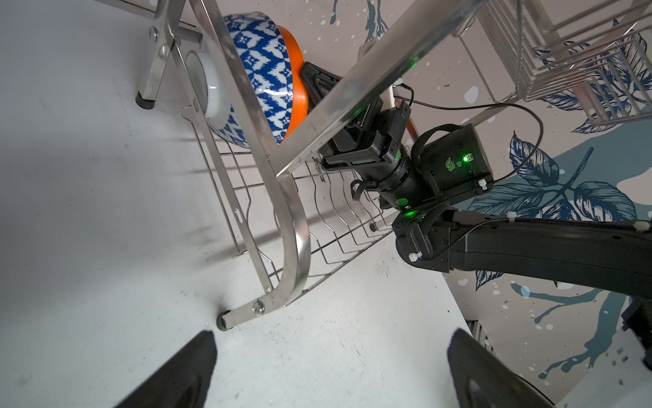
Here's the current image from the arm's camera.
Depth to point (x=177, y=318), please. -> ~21 centimeters.
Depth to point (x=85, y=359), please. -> ~16 centimeters.
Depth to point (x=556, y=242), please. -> ~23 centimeters.
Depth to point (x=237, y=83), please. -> ~15 centimeters.
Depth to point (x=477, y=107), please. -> ~55 centimeters.
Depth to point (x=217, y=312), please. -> ~23 centimeters.
